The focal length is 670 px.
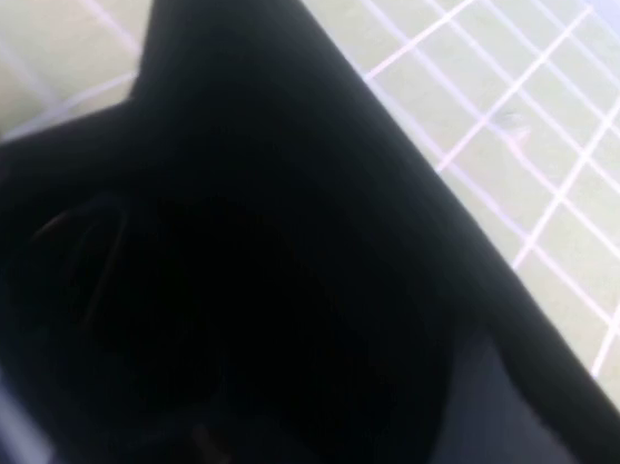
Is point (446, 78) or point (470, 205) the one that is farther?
point (446, 78)

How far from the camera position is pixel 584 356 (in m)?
0.265

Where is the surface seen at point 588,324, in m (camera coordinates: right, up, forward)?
(0.114, -0.038, 0.277)

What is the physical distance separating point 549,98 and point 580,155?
36mm

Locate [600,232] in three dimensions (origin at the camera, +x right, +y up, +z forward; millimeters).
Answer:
(135, 0, 315)

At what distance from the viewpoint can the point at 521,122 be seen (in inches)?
13.02

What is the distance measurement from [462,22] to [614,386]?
0.193 meters

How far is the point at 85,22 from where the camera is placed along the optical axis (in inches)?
8.73

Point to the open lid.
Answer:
[327, 168]

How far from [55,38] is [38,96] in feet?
0.081

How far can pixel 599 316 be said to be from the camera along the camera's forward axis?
0.282m

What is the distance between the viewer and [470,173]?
0.286 meters

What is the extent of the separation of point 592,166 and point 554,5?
0.126 m

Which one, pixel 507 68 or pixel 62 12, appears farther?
pixel 507 68

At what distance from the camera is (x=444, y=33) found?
1.100ft

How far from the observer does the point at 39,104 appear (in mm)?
198

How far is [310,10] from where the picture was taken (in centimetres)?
29.1

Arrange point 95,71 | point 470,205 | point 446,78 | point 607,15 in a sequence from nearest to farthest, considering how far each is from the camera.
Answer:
point 95,71, point 470,205, point 446,78, point 607,15
